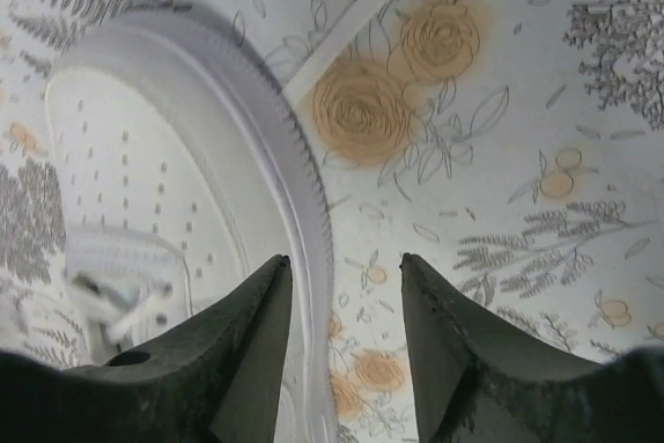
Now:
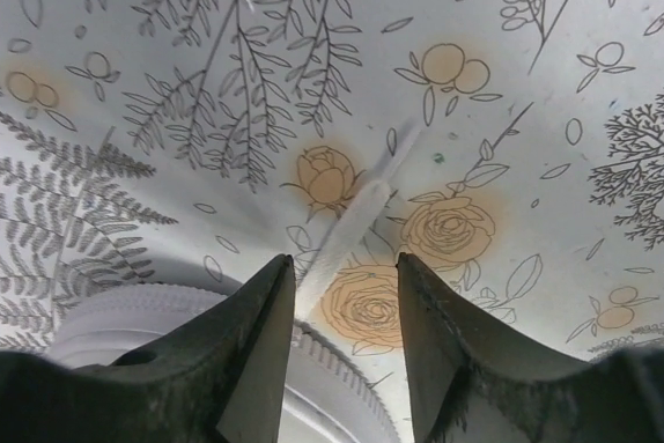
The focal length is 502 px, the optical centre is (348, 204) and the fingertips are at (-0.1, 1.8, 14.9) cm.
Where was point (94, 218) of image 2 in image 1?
out of view
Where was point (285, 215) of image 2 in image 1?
out of view
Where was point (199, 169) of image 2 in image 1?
out of view
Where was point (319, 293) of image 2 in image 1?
[314, 79]
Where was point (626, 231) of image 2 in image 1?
[586, 83]
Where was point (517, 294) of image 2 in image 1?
[479, 130]
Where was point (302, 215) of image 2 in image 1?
out of view
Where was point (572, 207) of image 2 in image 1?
[547, 42]
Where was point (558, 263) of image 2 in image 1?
[521, 103]
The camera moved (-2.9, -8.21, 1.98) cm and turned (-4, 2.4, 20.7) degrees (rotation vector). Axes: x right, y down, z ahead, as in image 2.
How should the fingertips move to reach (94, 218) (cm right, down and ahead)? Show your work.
Match in image 1: out of view, so can't triangulate
Estimated depth ≈ 15.9 cm
Right of the camera = (x − centre x) × depth ÷ focal length = (94 − 348) × 15.9 ÷ 502 = -8.0 cm
Down from the camera = (y − centre y) × depth ÷ focal length = (218 − 204) × 15.9 ÷ 502 = 0.4 cm
Offset = (right, down, depth) − fingertips = (-8.0, 0.4, 15.9) − (-0.1, 1.8, 14.9) = (-7.9, -1.4, 1.0) cm
Is that point where the fingertips would close? no
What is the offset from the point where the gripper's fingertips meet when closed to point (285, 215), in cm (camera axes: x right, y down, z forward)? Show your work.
Match in image 1: out of view, so can't triangulate
Estimated depth ≈ 15.0 cm
Right of the camera = (x − centre x) × depth ÷ focal length = (285 − 348) × 15.0 ÷ 502 = -1.9 cm
Down from the camera = (y − centre y) × depth ÷ focal length = (215 − 204) × 15.0 ÷ 502 = 0.3 cm
Offset = (right, down, depth) − fingertips = (-1.9, 0.3, 15.0) − (-0.1, 1.8, 14.9) = (-1.8, -1.5, 0.1) cm
Is that point where the fingertips would close? maybe
